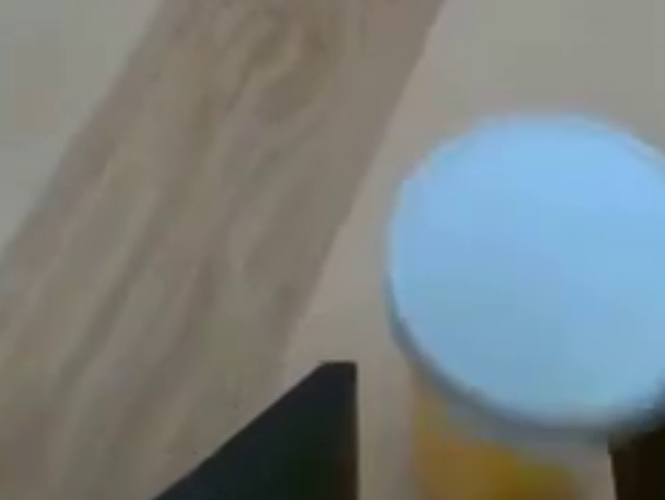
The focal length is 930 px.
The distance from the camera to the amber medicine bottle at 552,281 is 3.0 in.
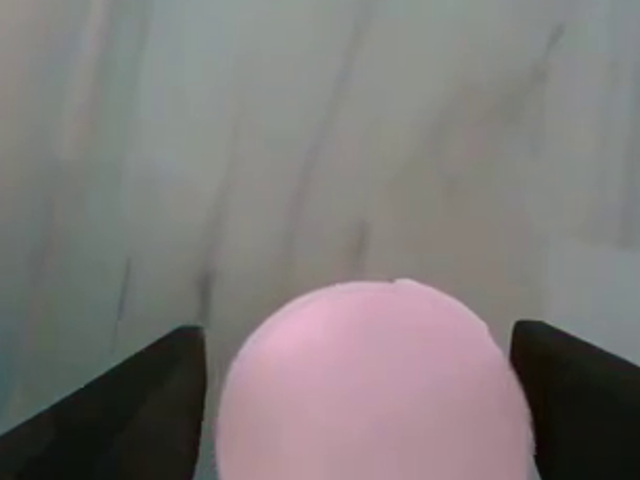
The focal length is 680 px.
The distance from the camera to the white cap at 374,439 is 3.8 in.
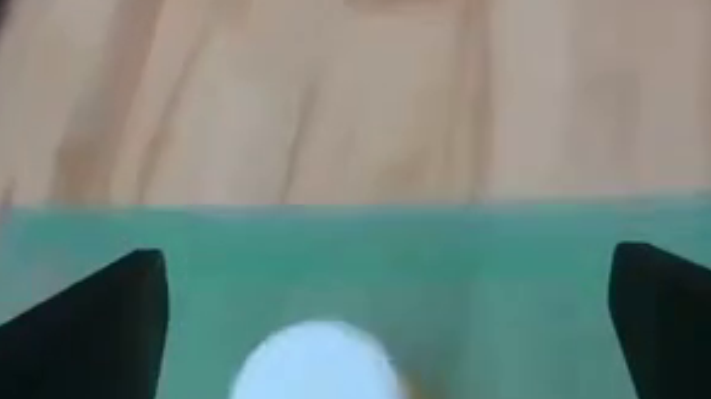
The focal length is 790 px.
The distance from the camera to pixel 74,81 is 13.8 in.
